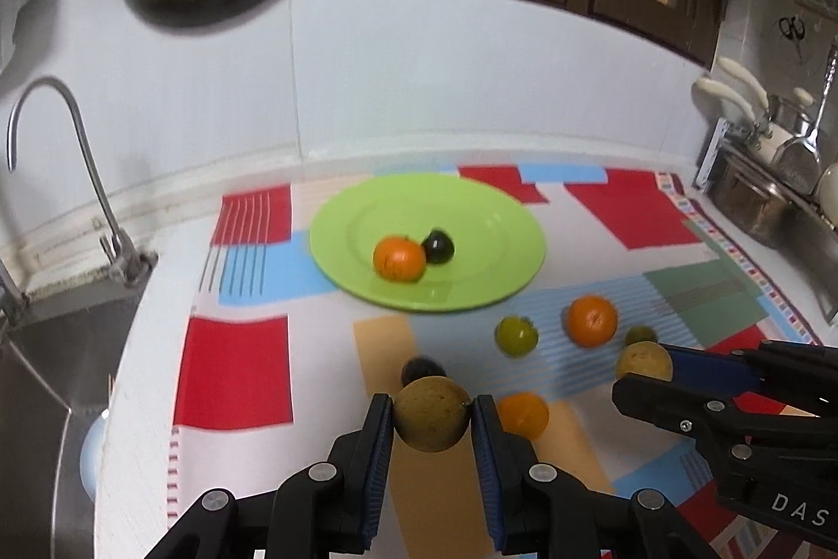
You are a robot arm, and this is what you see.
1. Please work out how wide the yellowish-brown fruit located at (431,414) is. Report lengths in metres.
0.023 metres
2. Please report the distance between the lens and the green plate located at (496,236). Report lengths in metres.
0.342 metres
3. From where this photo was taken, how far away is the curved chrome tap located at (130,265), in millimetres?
294 millimetres
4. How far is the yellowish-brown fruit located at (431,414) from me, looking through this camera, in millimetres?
107 millimetres
